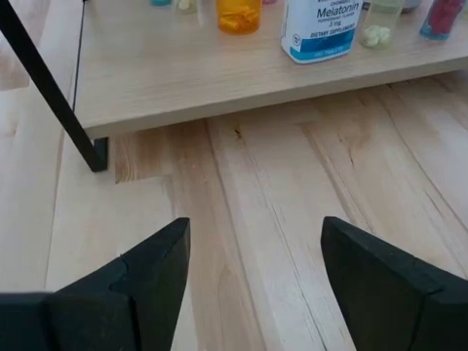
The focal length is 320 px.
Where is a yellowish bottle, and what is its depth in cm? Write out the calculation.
Pixel: (245, 18)
Opposite edges: (217, 17), (259, 17)
Size in pixels = 259 − 217 = 42 px
True size ≈ 3.6 cm
Depth = focal length × true size / size in pixels = 320 × 3.6 / 42 = 27.4 cm
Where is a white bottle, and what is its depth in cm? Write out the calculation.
Pixel: (320, 20)
Opposite edges: (282, 31), (354, 31)
Size in pixels = 354 − 282 = 72 px
True size ≈ 5.3 cm
Depth = focal length × true size / size in pixels = 320 × 5.3 / 72 = 23.6 cm
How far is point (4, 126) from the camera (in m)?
0.28
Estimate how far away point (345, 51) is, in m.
0.24
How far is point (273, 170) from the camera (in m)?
0.24
